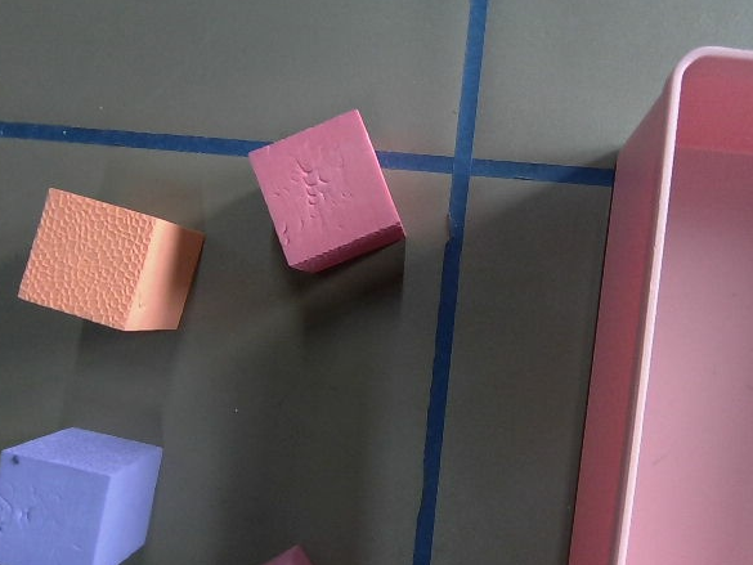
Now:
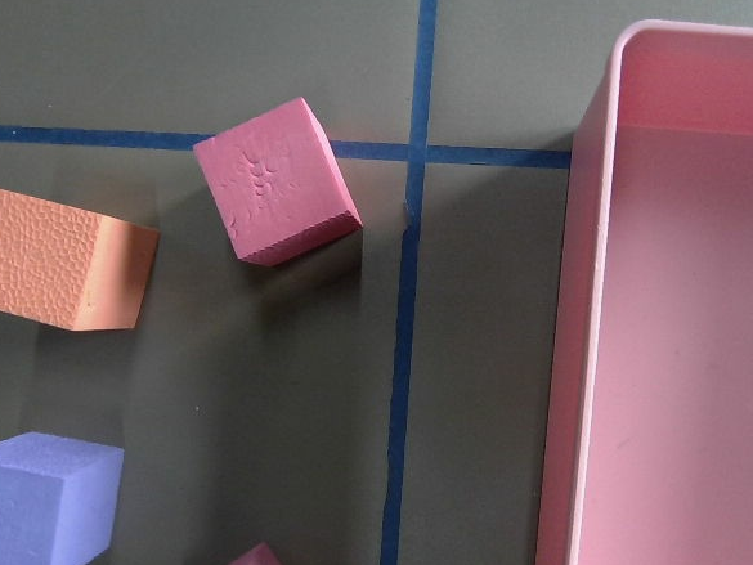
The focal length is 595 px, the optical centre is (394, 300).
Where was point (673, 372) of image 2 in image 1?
[710, 391]
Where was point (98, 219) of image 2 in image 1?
[152, 222]
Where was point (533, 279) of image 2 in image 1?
[573, 294]
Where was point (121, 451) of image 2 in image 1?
[160, 449]
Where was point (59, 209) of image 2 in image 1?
[115, 211]
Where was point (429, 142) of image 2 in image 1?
[474, 155]
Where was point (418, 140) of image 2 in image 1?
[464, 154]
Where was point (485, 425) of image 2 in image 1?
[521, 437]
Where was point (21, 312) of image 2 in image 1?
[73, 310]
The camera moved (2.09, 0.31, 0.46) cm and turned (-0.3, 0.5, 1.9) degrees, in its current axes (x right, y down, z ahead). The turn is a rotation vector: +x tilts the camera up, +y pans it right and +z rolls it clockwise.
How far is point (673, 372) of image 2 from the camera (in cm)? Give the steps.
Match in image 1: (710, 391)
Lens distortion: small
With the camera's turn undone = (710, 391) rotated by (0.3, -0.5, -1.9) degrees = (706, 377)
Shift in x = 706 - 673 = 33 px
Pixels from centre = 706 - 394 = 312 px
Depth = (focal length × move right - pixels from centre × move ahead) / shift = (595 × 2.09 - 312 × 0.46) / 33 = (1243.55 - 143.52) / 33 = 1100.03 / 33 = 33.3 cm
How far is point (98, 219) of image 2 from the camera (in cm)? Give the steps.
Match in image 1: (152, 222)
Lens distortion: small
With the camera's turn undone = (152, 222) rotated by (0.3, -0.5, -1.9) degrees = (143, 227)
Shift in x = 143 - 98 = 45 px
Pixels from centre = 143 - 394 = -251 px
Depth = (focal length × move right - pixels from centre × move ahead) / shift = (595 × 2.09 - (-251) × 0.46) / 45 = (1243.55 - (-115.46)) / 45 = 1359.01 / 45 = 30.2 cm
